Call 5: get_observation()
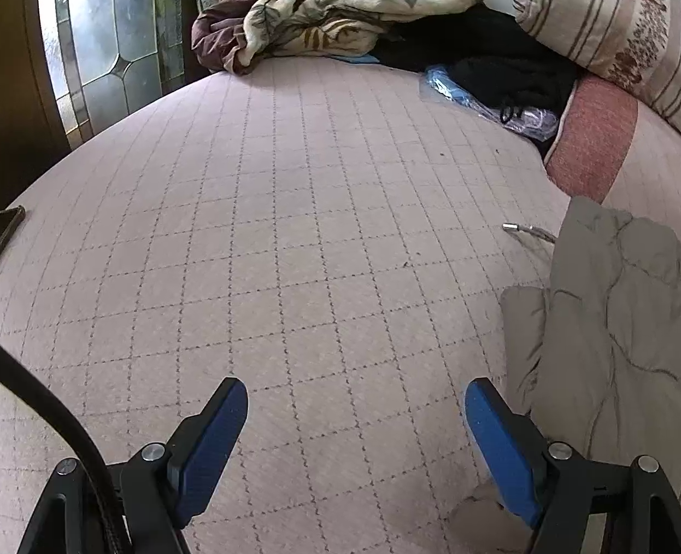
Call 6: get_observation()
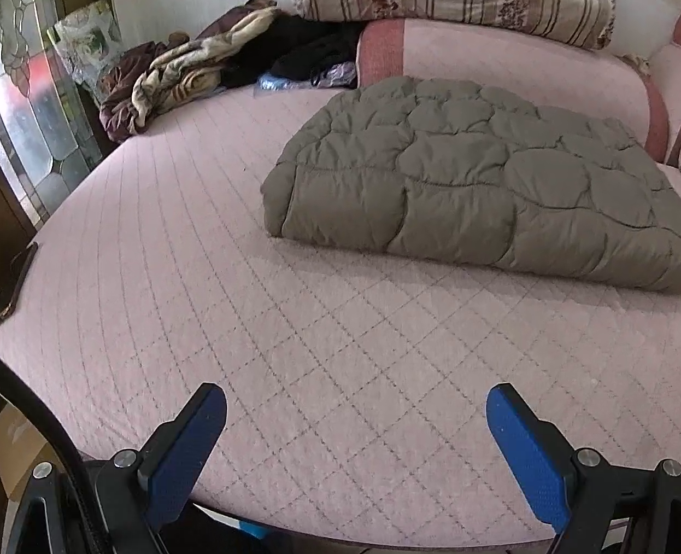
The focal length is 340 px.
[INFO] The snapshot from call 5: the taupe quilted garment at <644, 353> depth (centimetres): 13.8
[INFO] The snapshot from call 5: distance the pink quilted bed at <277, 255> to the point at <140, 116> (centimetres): 34.8
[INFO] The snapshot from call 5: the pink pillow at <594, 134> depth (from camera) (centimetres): 38.5
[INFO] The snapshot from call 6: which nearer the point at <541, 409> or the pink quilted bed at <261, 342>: point at <541, 409>
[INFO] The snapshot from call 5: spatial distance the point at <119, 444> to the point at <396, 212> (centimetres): 28.9
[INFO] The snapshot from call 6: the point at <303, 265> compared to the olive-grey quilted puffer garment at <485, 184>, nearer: olive-grey quilted puffer garment at <485, 184>
